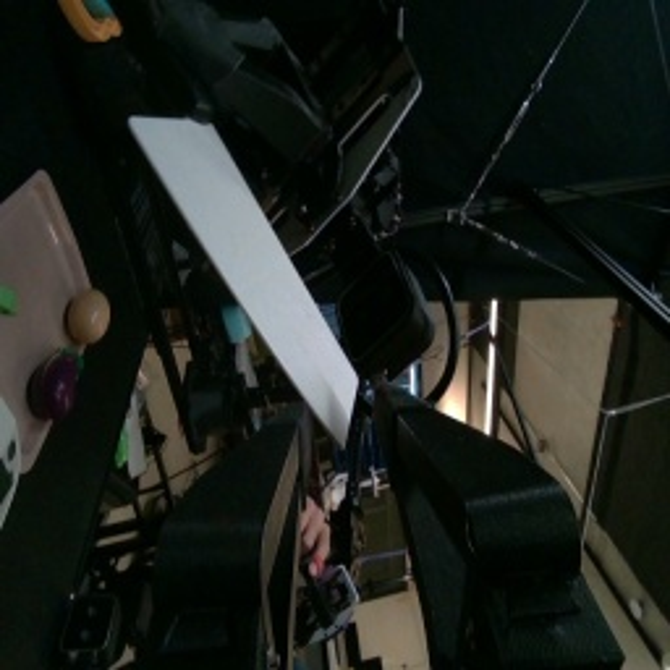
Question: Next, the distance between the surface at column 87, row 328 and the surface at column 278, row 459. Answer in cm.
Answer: roughly 46.6 cm

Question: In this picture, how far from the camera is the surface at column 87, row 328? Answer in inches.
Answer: roughly 18.7 in

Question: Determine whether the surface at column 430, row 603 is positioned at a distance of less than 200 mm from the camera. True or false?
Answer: true

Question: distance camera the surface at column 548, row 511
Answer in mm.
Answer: roughly 73 mm

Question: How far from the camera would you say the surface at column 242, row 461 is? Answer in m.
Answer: roughly 0.096 m

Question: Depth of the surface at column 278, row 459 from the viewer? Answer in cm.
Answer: roughly 9.7 cm

